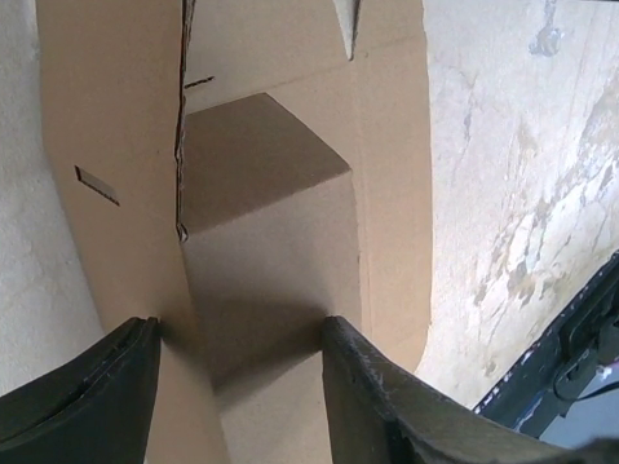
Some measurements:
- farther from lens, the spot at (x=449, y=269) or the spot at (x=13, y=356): The spot at (x=449, y=269).
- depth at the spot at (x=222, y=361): 13cm.
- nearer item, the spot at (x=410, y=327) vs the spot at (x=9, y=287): The spot at (x=9, y=287).
